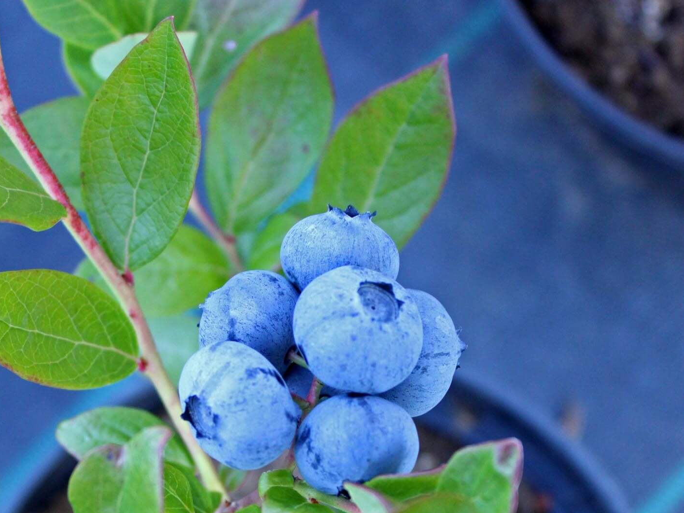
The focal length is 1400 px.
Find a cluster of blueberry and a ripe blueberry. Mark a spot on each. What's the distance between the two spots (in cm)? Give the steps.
Cluster of blueberry: at (334, 348), depth: about 18.5 cm
Ripe blueberry: at (357, 330), depth: about 18.2 cm
Difference across the image: about 0.4 cm
Depth difference = 18.5 - 18.2 = 0.3 cm
Total distance = sqrt(difference across the image^2 + depth difference^2) = sqrt(0.4^2 + 0.3^2) = 0.5 cm
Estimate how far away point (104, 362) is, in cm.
22.6
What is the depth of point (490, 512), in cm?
17.6
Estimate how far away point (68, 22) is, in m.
0.247
